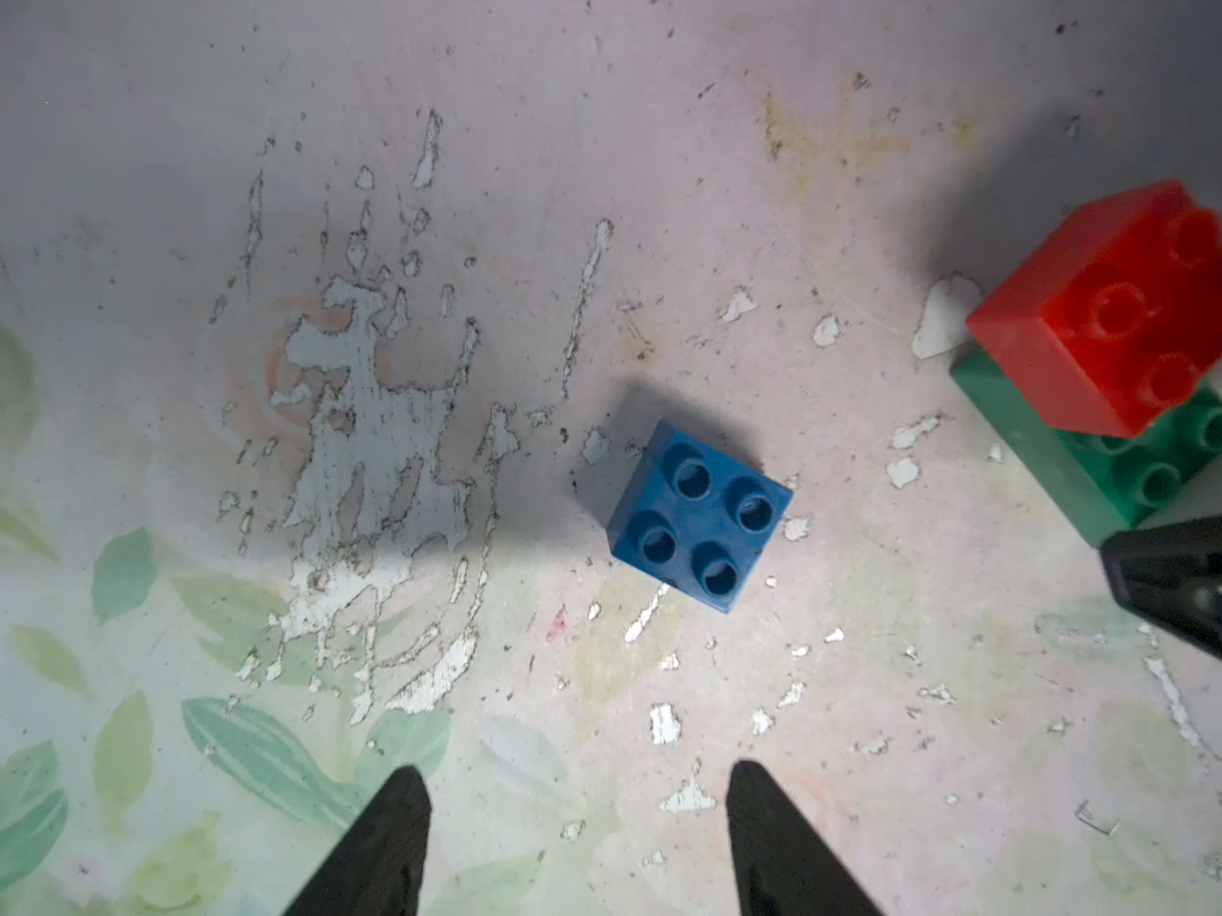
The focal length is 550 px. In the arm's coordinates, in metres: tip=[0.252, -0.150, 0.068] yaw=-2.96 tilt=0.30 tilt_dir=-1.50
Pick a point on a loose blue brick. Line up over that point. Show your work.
Loose blue brick: pixel (697, 513)
Going straight down, the gripper lands at: (570, 615)
Error right in the image ≈ 0.029 m
Error up in the image ≈ 0.031 m
Image right, in the arm's axes = (cos(yaw), sin(yaw)) = (cos(-2.96), sin(-2.96)) = (-0.984, -0.181)
Image up, in the arm's axes = (-sin(yaw), cos(yaw)) = (0.181, -0.984)
Move = error right × image right + error up × image up = 0.029 × (-0.984, -0.181) + 0.031 × (0.181, -0.984) = (-0.023, -0.036) m
Goal = tip + move = (0.252, -0.150) + (-0.023, -0.036) = (0.229, -0.186) m
Distance to move = √((-0.023)² + (-0.036)²) = 0.043 m
Lined up already (within 0.02 m)? 0.043 ≥ 0.02, so no
